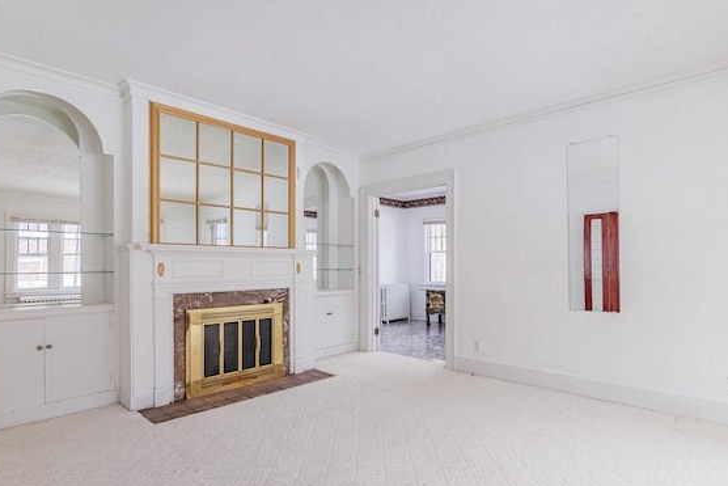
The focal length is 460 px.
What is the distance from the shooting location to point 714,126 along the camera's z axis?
3273 millimetres

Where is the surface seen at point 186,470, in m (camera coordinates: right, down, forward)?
(-1.01, 1.31, 2.62)

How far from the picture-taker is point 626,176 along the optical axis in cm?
368

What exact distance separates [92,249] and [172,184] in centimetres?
84

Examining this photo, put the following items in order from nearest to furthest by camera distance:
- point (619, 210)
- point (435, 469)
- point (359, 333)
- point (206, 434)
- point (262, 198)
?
point (435, 469)
point (206, 434)
point (619, 210)
point (262, 198)
point (359, 333)

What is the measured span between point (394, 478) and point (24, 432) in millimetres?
2575

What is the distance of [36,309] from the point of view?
3476 millimetres

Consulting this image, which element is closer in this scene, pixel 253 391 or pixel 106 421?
pixel 106 421

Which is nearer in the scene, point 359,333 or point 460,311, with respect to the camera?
point 460,311

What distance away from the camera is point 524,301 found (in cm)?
427

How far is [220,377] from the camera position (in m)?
4.12

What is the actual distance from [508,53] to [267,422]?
10.2 ft

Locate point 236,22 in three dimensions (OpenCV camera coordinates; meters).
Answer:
(-0.77, -1.33, 2.84)

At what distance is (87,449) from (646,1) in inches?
168

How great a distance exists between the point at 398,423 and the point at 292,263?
2095 mm

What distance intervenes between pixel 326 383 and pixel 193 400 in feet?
3.87

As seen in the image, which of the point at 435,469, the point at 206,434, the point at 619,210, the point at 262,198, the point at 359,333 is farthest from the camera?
the point at 359,333

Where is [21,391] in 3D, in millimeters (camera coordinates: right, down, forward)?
(-2441, 1060, 3327)

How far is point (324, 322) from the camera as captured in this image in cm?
544

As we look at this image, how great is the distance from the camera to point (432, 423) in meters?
3.25

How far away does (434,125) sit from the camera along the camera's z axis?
4618 mm

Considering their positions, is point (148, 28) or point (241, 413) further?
point (241, 413)

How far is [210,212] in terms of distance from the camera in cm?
418
